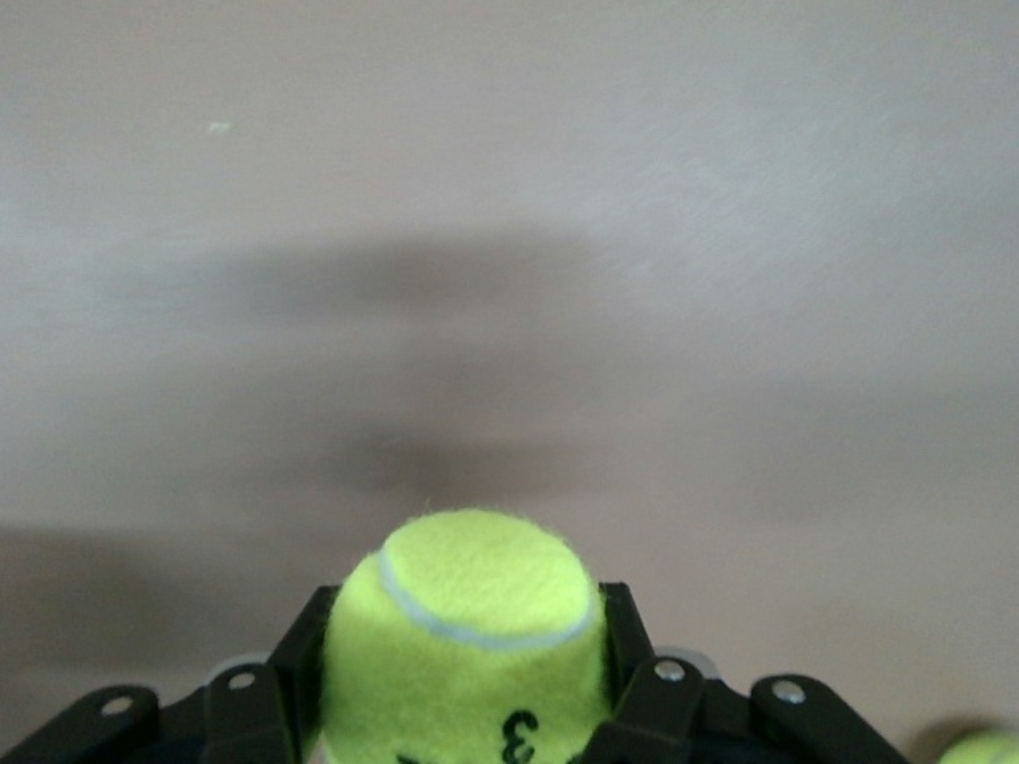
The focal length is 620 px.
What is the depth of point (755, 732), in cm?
10.2
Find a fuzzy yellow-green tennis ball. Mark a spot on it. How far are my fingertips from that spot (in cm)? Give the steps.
Where the fingertips would meet: at (472, 608), depth ≈ 16.4 cm
Fuzzy yellow-green tennis ball: at (465, 645), depth ≈ 11.0 cm
Ahead = object depth - fingertip depth = 11.0 - 16.4 = -5.4 cm
Right of the fingertips ≈ 0.2 cm
Down from the fingertips ≈ -1.3 cm
Straight-line distance = √(ahead² + right² + down²) = √((-5.4)² + 0.2² + (-1.3)²) = 5.6 cm
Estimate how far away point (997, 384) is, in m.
0.271
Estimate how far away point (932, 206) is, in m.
0.256
